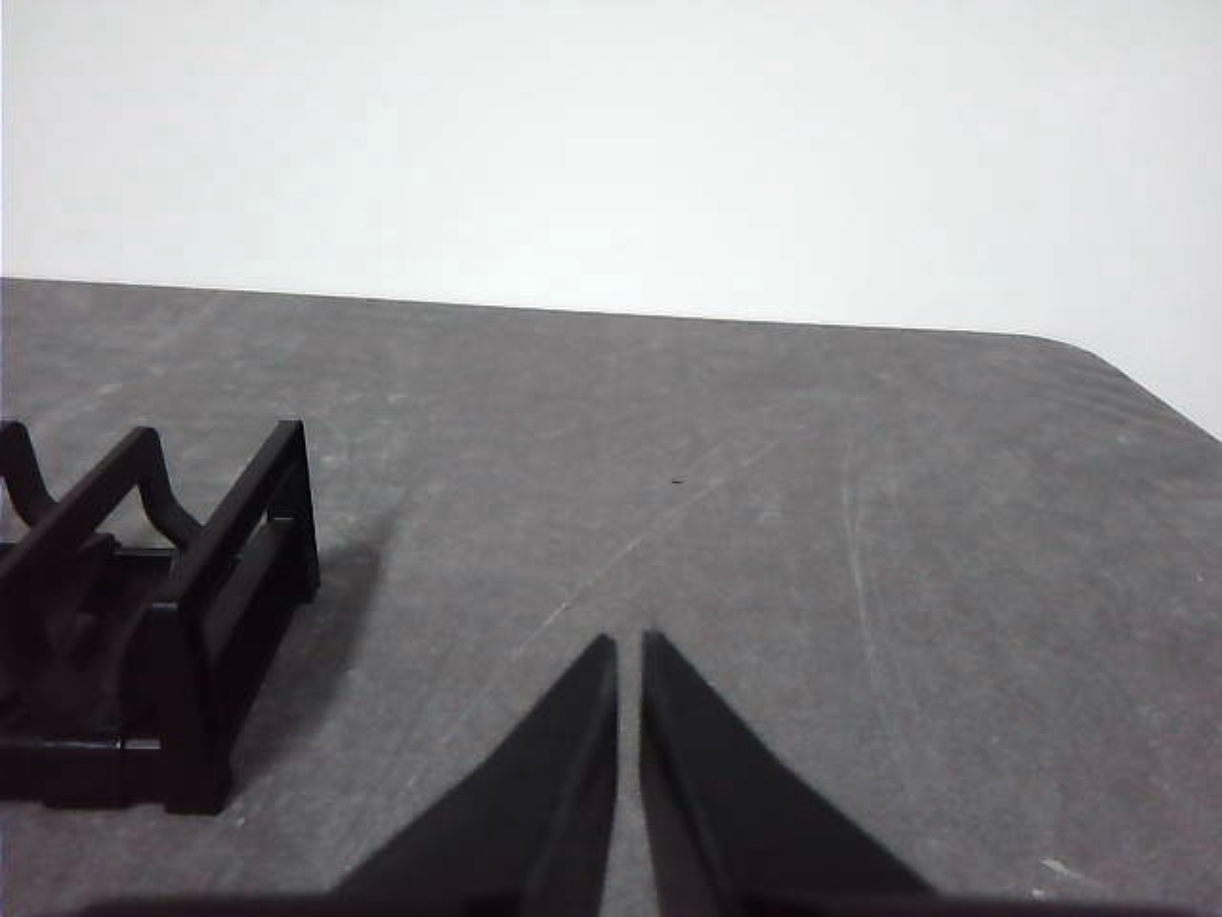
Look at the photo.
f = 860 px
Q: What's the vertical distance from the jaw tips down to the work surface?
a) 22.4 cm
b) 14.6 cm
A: b
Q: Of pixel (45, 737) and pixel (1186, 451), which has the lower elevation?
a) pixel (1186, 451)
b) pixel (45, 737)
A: a
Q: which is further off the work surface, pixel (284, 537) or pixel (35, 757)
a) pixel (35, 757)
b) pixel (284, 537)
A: b
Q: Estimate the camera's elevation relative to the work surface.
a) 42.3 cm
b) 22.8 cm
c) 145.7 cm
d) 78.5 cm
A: b
